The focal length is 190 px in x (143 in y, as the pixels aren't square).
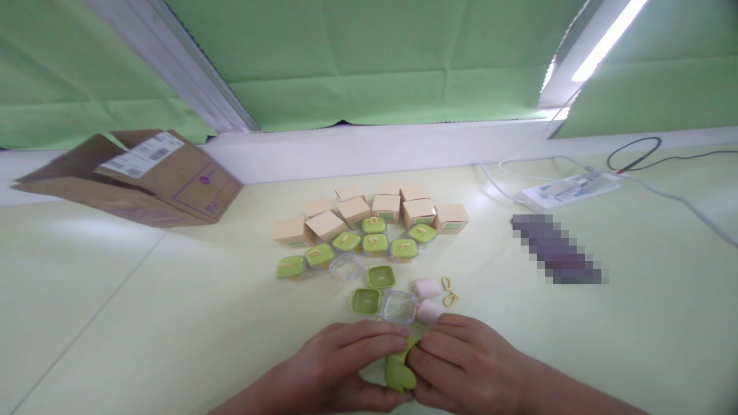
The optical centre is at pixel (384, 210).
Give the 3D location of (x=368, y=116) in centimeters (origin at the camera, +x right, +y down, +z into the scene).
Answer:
(-3.8, -28.7, 43.3)

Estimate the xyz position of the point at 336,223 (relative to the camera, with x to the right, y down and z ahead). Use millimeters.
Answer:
(-86, 32, 333)

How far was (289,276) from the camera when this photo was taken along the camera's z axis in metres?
0.298

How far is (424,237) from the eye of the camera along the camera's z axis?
1.078 ft

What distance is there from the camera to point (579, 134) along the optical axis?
0.475 meters

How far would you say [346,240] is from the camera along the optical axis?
0.331 m

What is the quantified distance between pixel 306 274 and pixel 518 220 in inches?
17.13

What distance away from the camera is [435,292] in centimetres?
27.5

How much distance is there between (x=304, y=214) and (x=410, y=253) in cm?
21.8

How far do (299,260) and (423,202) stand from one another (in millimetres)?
255

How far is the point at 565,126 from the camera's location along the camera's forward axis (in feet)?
1.487

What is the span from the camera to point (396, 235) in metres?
0.386

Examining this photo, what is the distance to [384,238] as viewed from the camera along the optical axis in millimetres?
333

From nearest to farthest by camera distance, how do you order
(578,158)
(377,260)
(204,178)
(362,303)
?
(362,303) → (377,260) → (204,178) → (578,158)

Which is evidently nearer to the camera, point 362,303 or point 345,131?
point 362,303

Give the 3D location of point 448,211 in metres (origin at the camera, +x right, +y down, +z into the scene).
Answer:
(0.115, 0.004, 0.337)

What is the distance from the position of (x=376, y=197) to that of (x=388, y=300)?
0.774 ft

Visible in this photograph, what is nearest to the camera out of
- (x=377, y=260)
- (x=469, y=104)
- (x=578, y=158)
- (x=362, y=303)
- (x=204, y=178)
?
(x=362, y=303)

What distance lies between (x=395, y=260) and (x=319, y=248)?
0.134 meters

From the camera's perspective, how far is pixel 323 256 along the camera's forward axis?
31.3cm

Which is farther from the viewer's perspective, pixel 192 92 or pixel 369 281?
pixel 192 92

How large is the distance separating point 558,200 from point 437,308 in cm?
38.6
